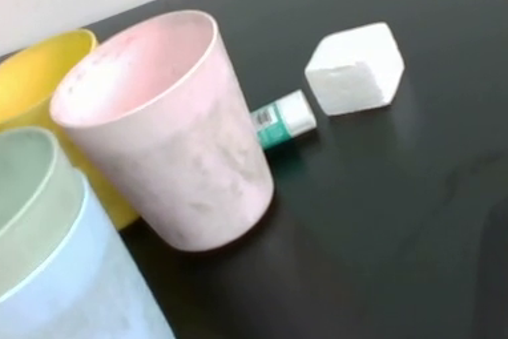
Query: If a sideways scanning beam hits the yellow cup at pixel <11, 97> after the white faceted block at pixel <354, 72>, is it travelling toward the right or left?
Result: left
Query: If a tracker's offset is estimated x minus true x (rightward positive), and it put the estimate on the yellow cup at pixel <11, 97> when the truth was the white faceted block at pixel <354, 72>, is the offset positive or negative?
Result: negative
